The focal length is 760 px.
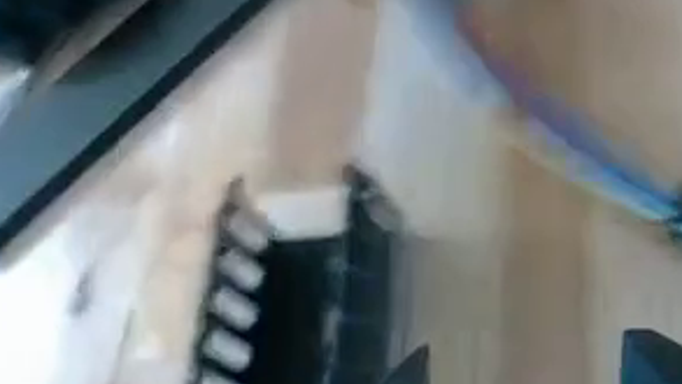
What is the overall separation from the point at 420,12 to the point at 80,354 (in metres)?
0.195

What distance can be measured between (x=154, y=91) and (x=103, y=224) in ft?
0.215

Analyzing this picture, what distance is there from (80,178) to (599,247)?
23.1 centimetres

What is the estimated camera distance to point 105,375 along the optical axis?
29.6cm

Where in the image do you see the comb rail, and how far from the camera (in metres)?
(280, 333), 0.267 metres

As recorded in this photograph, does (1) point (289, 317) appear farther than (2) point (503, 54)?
No

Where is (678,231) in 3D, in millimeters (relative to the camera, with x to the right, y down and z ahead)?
(110, 13, 233)

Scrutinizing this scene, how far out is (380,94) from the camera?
12.33 inches

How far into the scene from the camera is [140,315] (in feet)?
0.996

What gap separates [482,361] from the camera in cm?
23.8

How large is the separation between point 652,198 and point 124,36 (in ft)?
0.855

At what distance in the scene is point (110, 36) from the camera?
387 millimetres

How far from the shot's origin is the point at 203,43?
1.185 feet

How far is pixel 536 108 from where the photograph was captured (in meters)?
0.280

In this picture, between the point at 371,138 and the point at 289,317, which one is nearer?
the point at 289,317

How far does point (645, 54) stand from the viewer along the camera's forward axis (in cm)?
27.2

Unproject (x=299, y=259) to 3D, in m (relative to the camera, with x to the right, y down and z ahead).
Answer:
(-0.014, 0.025, 0.283)

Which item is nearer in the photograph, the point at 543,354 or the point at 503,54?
the point at 543,354
